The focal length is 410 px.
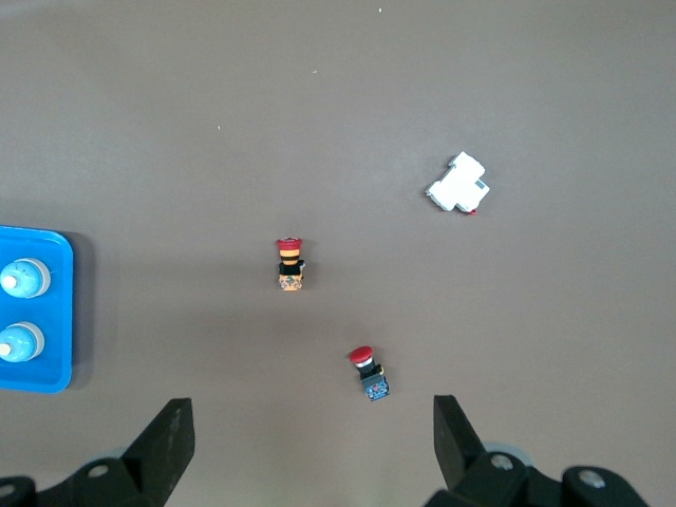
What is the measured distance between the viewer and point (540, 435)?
65.8 cm

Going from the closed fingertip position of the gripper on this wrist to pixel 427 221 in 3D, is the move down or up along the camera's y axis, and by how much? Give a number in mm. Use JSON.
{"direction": "up", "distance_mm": 112}

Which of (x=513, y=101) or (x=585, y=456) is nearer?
(x=513, y=101)

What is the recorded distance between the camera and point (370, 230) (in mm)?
631

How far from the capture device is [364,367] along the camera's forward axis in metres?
0.627

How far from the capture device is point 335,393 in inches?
26.16

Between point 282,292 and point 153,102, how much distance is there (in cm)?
35.1

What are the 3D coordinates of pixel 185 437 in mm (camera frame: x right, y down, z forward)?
(-54, 64, 142)

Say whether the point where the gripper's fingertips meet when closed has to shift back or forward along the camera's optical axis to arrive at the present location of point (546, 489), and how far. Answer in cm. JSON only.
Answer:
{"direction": "back", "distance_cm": 6.3}

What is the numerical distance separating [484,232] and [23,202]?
728mm

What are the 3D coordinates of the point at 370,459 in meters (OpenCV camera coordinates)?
(0.050, 0.341, 0.676)

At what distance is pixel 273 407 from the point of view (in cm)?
67.2

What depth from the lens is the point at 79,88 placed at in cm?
62.3

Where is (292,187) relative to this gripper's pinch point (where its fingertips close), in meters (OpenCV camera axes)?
(-0.063, -0.164, 0.464)

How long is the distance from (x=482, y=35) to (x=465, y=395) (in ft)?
1.803

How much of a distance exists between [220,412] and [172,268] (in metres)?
0.251

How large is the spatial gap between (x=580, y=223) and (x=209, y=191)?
569 mm

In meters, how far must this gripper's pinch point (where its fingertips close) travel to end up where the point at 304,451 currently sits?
0.583

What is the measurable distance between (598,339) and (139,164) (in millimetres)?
767

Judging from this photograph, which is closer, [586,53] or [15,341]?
[586,53]

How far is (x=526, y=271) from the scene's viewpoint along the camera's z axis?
627 mm

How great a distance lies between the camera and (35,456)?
0.702 m

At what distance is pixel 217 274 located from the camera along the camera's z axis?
649 millimetres

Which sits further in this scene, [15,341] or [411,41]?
[15,341]

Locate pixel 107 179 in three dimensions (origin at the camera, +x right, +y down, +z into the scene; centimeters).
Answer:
(-36.7, -12.0, 63.8)
